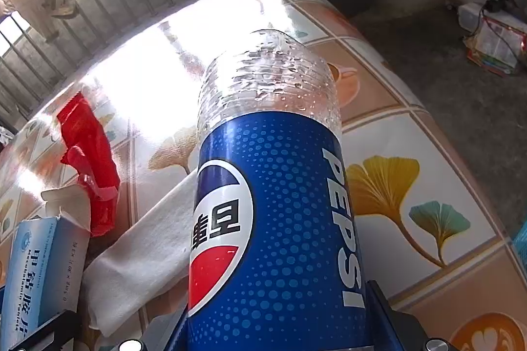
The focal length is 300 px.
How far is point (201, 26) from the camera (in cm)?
29.9
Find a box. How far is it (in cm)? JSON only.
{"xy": [49, 247], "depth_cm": 14.7}
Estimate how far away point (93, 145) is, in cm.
16.8
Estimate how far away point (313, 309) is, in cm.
7.6
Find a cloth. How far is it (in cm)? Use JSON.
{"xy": [147, 260], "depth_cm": 17.0}
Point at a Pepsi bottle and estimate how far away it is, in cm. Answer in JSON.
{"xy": [283, 258], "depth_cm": 8.0}
